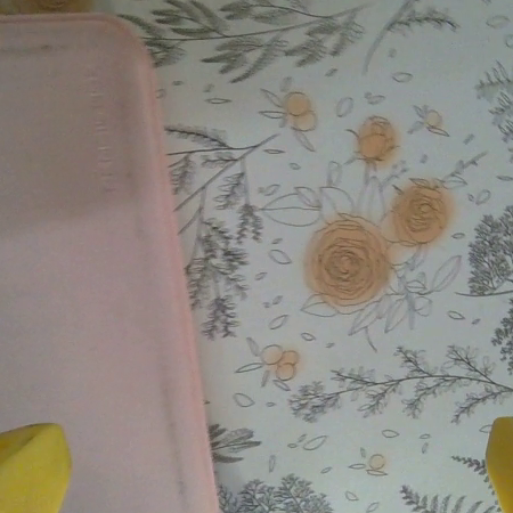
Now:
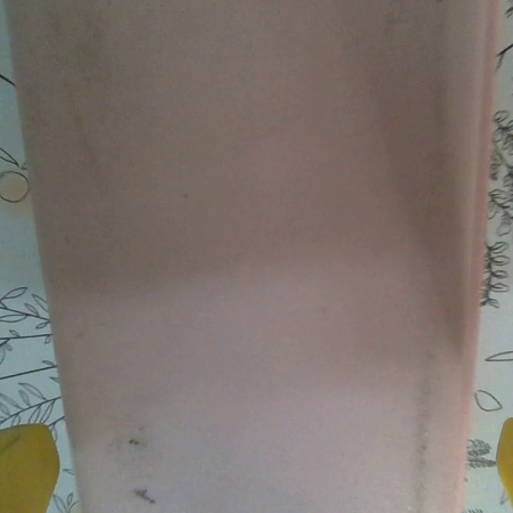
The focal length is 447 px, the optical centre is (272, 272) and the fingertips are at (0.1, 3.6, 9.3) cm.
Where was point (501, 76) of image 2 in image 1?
[206, 198]
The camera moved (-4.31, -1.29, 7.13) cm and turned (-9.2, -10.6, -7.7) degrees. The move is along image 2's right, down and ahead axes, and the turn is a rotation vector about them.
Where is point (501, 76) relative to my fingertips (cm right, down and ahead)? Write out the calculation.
In image 1: (206, 198)
Lens distortion: small
With the camera's turn undone = (206, 198) rotated by (9.2, 10.6, 7.7) degrees = (304, 120)
Disparity in x = 304 - 501 = -197 px
Pixels from centre = 304 - 272 = 32 px
Depth = (focal length × move right - pixels from centre × move ahead) / disparity = (447 × (-4.31) - 32 × 7.13) / (-197) = (-1926.57 - 228.16) / (-197) = -2154.73 / (-197) = 10.9 cm
Right of the camera = (x - centre x) × depth / focal length = (501 - 272) × 10.9 / 447 = 5.6 cm
Down from the camera = (y - centre y) × depth / focal length = (76 - 272) × 10.9 / 447 = -4.8 cm
Offset = (right, down, depth) - fingertips = (5.6, -4.8, 10.9) - (0.1, 3.6, 9.3) = (5.5, -8.4, 1.6) cm
Between the fingers? no
